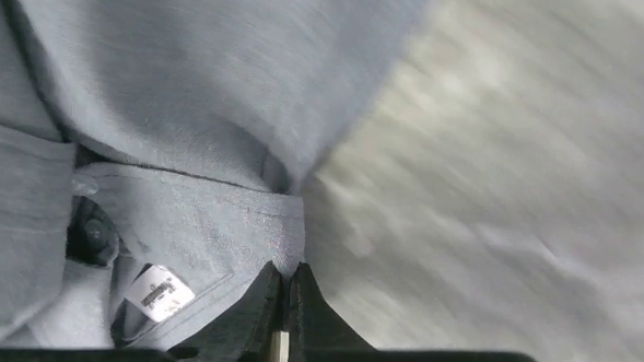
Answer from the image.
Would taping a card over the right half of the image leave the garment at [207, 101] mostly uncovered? yes
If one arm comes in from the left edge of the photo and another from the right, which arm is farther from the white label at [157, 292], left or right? right
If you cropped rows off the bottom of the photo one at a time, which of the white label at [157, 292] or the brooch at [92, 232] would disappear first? the white label
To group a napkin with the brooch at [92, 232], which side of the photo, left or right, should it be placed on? left
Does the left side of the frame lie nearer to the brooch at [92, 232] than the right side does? yes
